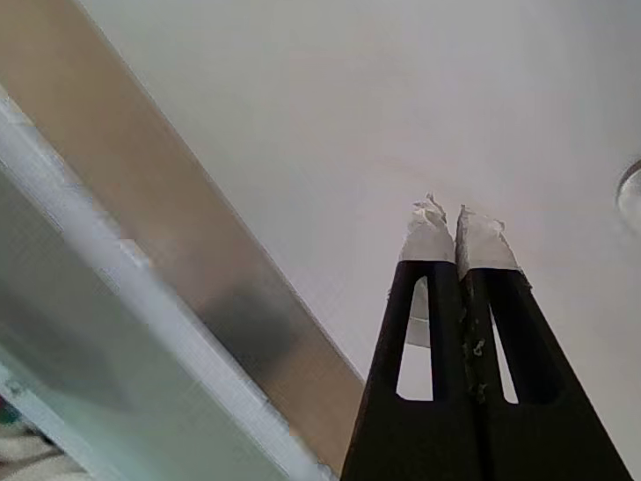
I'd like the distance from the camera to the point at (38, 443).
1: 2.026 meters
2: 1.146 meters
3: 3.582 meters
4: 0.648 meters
4
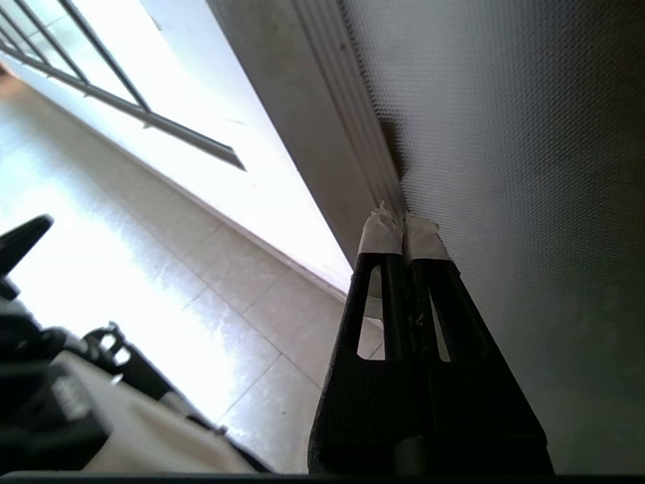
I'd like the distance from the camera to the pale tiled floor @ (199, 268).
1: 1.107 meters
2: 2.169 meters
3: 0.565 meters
2
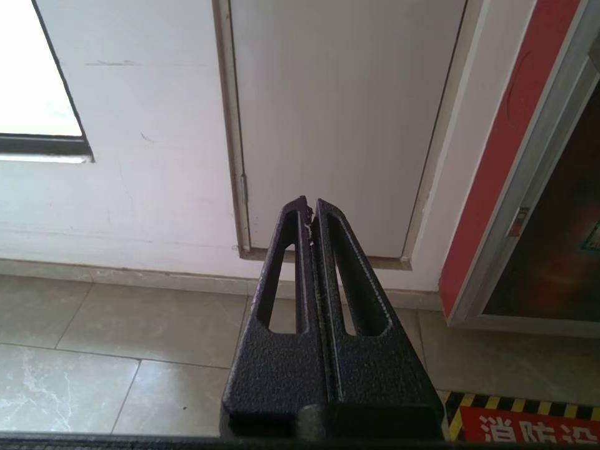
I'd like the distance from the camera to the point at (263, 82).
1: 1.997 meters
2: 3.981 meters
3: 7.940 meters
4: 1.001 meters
4
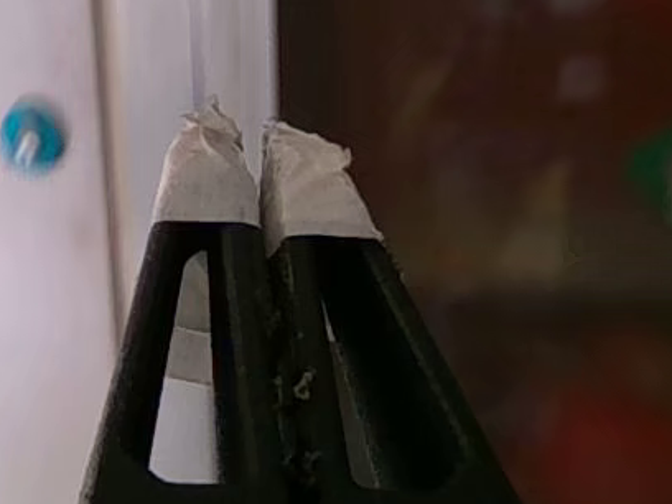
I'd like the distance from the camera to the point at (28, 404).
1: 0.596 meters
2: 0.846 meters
2
